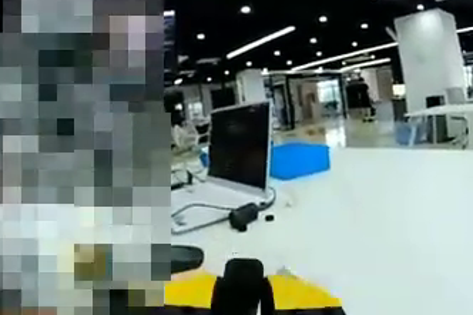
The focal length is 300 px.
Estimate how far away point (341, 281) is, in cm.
37.0
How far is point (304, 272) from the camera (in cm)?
41.2
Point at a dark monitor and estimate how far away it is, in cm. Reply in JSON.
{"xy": [241, 128], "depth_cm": 84.5}
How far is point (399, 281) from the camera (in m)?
0.34
